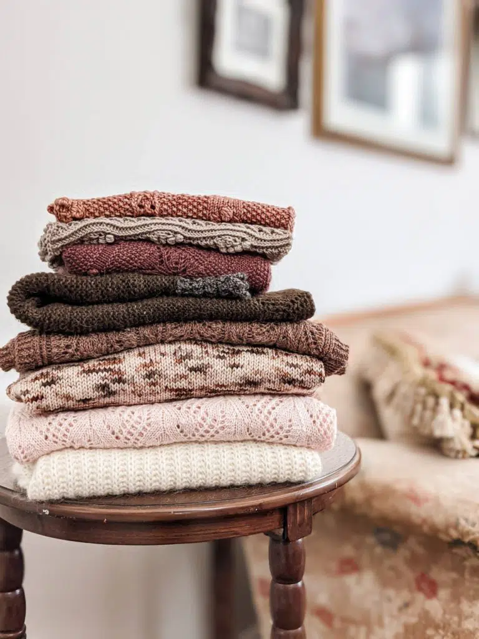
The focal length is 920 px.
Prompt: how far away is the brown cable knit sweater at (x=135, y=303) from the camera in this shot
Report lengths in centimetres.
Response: 96.0

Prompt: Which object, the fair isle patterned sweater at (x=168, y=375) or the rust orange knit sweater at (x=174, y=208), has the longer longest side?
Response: fair isle patterned sweater

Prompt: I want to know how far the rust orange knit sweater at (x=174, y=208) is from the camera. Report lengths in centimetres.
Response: 98.5

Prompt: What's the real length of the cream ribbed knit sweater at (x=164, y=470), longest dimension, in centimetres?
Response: 31.9

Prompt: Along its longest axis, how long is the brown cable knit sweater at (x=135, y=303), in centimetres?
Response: 31.9

